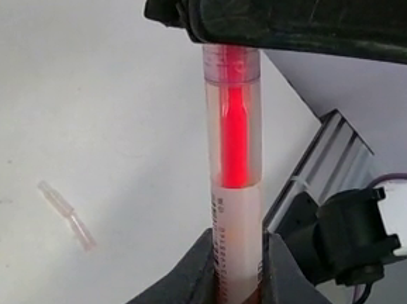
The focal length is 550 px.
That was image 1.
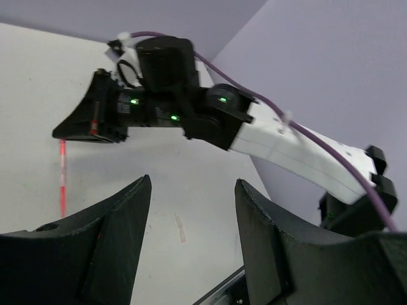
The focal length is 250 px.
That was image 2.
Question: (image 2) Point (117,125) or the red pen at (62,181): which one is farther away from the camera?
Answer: red pen at (62,181)

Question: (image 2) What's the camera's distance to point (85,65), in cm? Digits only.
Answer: 61.9

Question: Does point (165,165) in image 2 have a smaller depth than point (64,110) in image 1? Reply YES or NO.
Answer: NO

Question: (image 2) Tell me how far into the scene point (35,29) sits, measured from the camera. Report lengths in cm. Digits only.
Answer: 57.8

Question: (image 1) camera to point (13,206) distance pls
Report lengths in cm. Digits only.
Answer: 45.1

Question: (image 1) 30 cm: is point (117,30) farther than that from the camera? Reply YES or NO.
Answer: YES

